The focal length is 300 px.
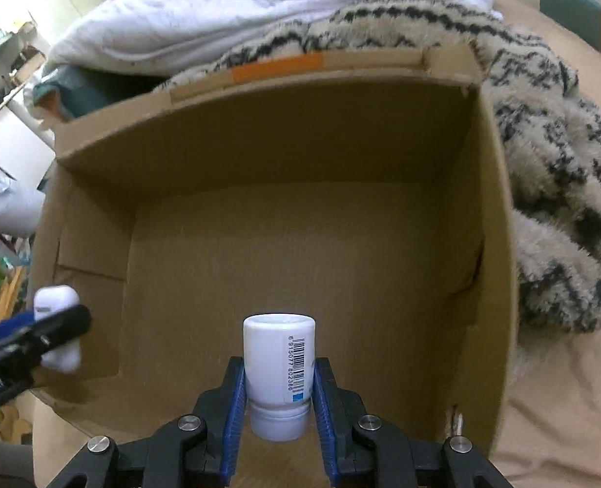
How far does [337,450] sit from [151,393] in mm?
204

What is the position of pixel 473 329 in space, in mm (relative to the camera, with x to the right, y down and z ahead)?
(77, 34, 113)

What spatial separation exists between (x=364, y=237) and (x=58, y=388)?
0.257 meters

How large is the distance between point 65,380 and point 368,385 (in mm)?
235

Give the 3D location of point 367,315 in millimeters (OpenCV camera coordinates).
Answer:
(44, 46, 187)

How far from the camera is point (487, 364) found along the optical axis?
0.300ft

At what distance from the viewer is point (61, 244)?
18.2 cm

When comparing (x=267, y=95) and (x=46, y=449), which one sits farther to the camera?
(x=46, y=449)

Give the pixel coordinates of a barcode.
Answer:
[298,366]

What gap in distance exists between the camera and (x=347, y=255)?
20.2 centimetres

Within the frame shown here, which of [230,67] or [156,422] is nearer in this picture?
[156,422]

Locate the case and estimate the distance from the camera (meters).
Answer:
(55, 301), 0.133 meters

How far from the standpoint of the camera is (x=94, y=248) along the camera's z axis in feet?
0.708

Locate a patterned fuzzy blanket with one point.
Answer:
(566, 206)

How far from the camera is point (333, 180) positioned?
0.708 feet

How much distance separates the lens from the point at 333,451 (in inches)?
2.55

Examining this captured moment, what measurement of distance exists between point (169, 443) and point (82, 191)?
22.9cm

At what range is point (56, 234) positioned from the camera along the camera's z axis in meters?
0.177

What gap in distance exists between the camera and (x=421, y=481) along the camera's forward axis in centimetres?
5.7

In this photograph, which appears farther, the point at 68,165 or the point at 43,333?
the point at 68,165
